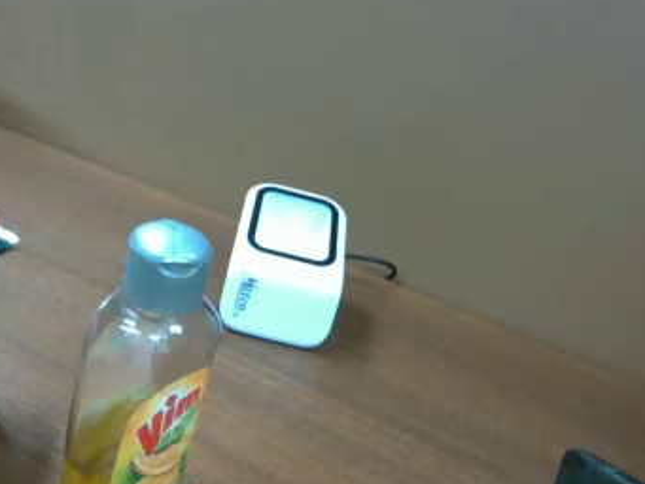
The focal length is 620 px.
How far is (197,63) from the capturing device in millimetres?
646

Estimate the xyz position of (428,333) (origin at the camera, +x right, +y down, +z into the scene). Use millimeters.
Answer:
(94, 83, 567)

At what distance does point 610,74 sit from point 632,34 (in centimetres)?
3.3

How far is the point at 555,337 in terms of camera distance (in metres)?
0.62

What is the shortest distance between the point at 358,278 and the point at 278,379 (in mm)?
214

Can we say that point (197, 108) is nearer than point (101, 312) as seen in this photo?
No

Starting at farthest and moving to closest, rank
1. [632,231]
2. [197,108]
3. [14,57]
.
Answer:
1. [14,57]
2. [197,108]
3. [632,231]

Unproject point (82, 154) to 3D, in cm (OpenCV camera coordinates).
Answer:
(-29.5, -10.8, 72.8)

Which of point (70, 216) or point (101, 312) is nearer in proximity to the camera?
point (101, 312)

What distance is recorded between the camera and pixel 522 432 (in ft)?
1.54

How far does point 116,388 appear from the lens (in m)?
0.22

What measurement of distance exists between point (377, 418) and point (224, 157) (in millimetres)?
354

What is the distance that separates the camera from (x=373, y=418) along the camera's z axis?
429 mm

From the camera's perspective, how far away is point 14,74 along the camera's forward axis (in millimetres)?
725

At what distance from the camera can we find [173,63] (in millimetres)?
655

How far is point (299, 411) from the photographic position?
1.355ft

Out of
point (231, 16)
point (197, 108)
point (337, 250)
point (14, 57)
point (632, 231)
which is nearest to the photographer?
point (337, 250)

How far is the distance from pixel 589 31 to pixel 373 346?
31.5 cm

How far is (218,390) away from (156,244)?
216mm

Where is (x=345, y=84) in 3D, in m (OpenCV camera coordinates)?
(0.020, -0.153, 0.605)

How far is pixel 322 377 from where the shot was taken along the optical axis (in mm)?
456

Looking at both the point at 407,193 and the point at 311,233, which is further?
the point at 407,193
